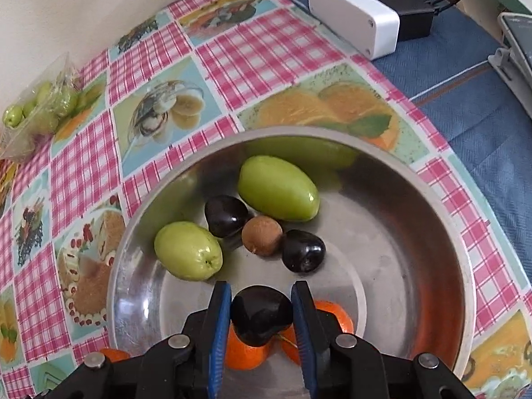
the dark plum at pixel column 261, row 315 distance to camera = 10.7 cm
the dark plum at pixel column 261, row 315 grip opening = 2.7 cm
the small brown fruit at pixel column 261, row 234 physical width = 2.4 cm
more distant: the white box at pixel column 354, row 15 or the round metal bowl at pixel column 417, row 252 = the white box
